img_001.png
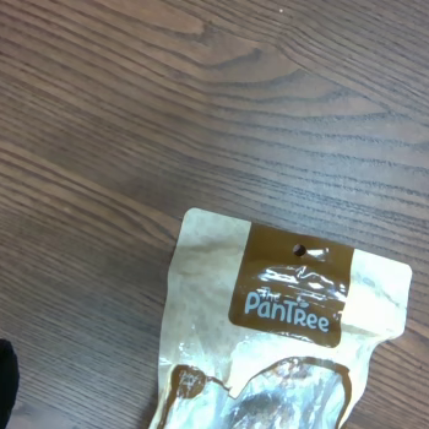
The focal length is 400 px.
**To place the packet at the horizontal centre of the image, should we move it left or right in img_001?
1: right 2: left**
2

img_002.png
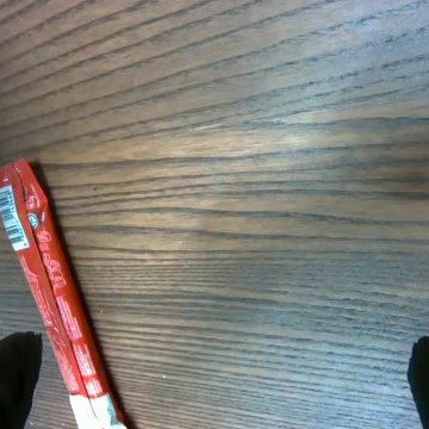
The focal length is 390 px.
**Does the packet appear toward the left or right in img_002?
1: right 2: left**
2

